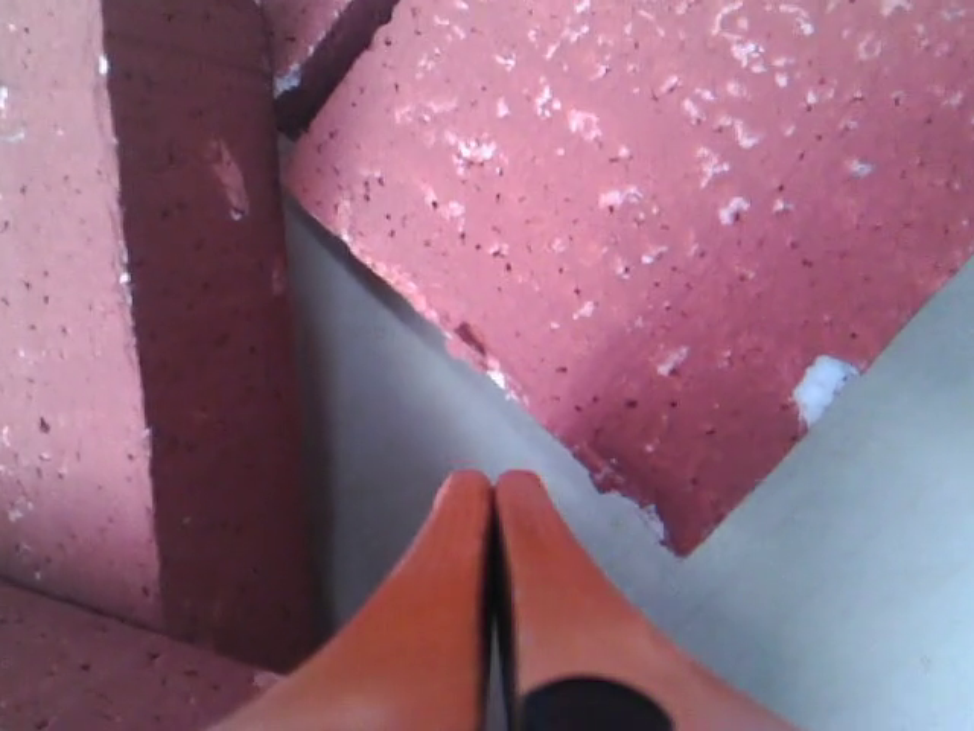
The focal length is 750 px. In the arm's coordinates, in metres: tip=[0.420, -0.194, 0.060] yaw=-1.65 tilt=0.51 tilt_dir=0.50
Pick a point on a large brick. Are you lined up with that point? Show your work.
Large brick: pixel (79, 670)
Where the gripper would land: (574, 476)
Offset right in the image ≈ -0.064 m
Offset up in the image ≈ -0.023 m
Image right, in the arm's axes = (cos(yaw), sin(yaw)) = (cos(-1.65), sin(-1.65)) = (-0.079, -0.997)
Image up, in the arm's axes = (-sin(yaw), cos(yaw)) = (0.997, -0.079)
Move = offset right × image right + offset up × image up = -0.064 × (-0.079, -0.997) + (-0.023) × (0.997, -0.079) = (-0.018, 0.066) m
Target = tip + move = (0.420, -0.194) + (-0.018, 0.066) = (0.402, -0.128) m
Distance to move = √((-0.018)² + 0.066²) = 0.068 m
Lined up (within 0.02 m)? 0.068 ≥ 0.02, so no
